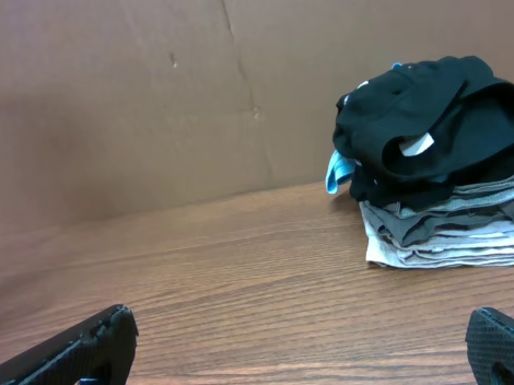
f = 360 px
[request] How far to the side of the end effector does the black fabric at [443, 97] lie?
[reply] 14.2 centimeters right
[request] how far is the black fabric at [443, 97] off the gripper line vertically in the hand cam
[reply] 1.3 centimeters up
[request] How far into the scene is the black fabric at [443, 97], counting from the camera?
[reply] 35.6 centimeters
